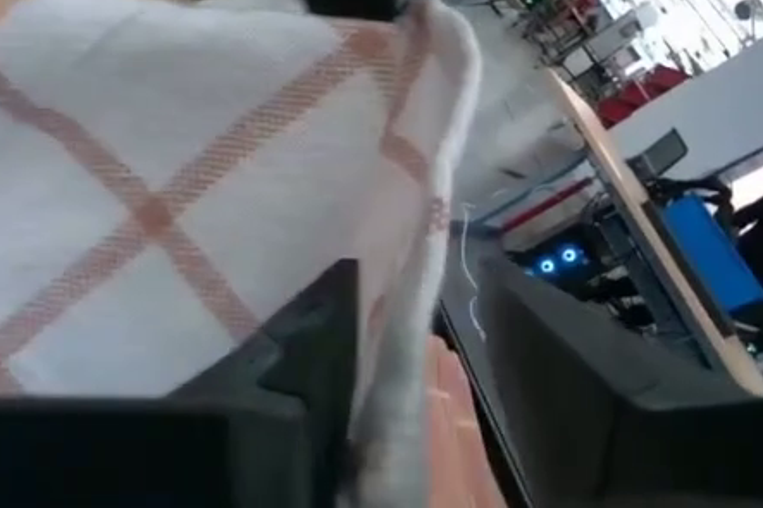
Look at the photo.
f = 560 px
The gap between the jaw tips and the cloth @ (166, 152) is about 7 centimetres.
